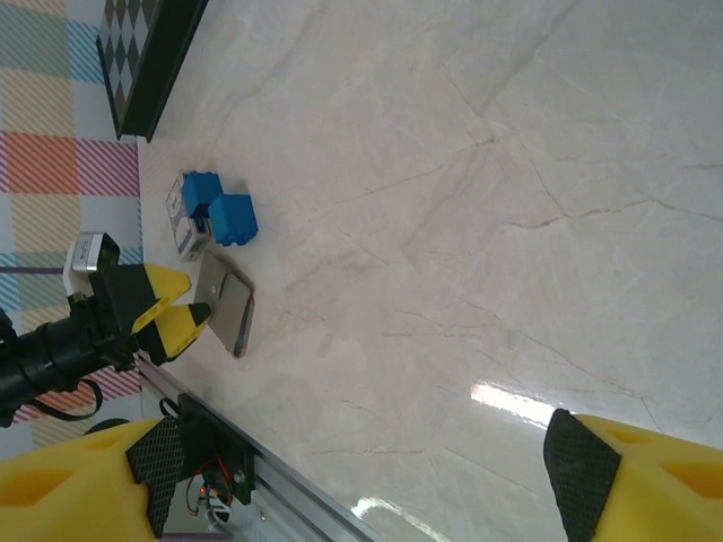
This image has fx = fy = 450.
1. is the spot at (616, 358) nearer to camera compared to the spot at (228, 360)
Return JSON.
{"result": true}
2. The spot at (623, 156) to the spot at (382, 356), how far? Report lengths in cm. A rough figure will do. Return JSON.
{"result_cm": 19}
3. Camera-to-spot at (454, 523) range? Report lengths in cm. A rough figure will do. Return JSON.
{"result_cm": 28}
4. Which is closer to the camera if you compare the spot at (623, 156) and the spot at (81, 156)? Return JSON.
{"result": "spot at (623, 156)"}
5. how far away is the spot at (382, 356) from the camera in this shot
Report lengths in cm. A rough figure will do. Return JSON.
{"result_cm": 31}
